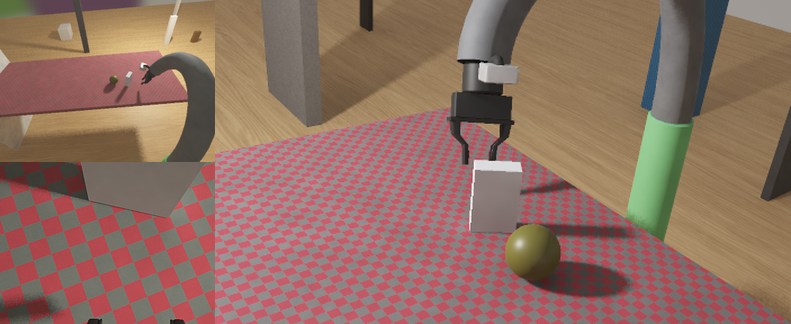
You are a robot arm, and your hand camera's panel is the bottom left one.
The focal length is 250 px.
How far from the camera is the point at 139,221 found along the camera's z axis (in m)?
0.183

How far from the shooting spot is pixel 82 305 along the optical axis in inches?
6.68

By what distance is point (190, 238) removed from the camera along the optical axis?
180 millimetres

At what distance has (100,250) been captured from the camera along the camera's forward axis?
7.03 inches

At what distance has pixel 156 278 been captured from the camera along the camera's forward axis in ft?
0.568

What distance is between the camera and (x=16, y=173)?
194 millimetres

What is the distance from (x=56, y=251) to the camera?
0.179 m

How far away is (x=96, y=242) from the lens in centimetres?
18.0

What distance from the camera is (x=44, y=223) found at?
18.4 cm
